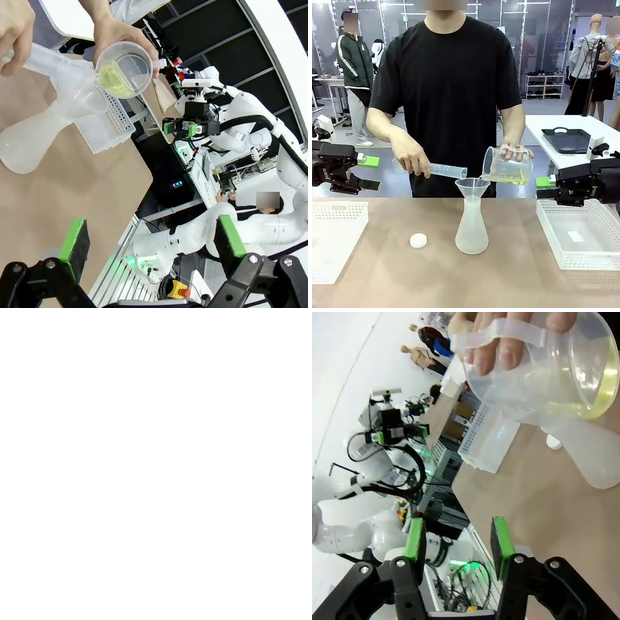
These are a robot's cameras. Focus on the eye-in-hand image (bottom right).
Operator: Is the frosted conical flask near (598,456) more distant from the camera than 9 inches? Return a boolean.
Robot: True
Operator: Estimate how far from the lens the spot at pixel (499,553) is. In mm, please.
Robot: Its depth is about 118 millimeters.
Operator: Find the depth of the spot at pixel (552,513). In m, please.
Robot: Around 0.451 meters.
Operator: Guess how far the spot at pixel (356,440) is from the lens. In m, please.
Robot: I'd say 0.578 meters.
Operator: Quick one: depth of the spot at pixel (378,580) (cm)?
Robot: It's 9.4 centimeters away.
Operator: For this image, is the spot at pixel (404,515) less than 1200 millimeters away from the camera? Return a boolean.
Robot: False
